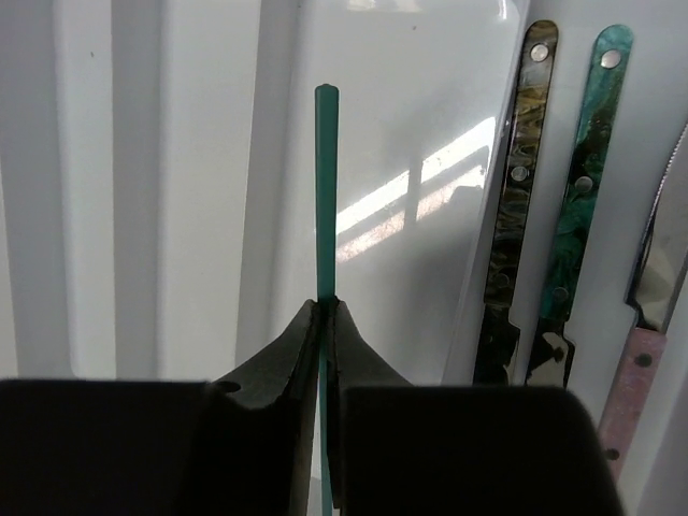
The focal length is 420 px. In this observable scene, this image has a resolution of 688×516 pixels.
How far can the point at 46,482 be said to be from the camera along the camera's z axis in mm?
29

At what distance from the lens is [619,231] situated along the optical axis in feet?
0.557

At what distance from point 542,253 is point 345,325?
0.109 m

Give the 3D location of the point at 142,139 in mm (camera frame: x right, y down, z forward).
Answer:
(-111, -69, 229)

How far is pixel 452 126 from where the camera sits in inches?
7.17

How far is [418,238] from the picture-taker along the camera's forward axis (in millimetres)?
197

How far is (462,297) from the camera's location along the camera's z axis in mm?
196

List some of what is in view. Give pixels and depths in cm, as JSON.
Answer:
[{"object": "thin teal-green chopstick", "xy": [326, 194], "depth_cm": 12.5}]

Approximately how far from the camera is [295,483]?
7.1 centimetres

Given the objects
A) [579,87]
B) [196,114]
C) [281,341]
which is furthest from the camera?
[196,114]

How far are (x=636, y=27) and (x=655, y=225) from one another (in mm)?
74

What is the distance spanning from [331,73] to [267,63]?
0.032 metres

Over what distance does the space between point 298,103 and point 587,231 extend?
5.56 inches

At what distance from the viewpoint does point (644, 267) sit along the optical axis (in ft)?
0.555

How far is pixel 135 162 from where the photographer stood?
0.757 ft

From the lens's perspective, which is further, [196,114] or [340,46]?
[196,114]

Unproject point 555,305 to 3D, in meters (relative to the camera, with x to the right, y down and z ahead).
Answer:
(0.091, 0.018, 0.181)

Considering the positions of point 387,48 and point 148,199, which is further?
point 148,199
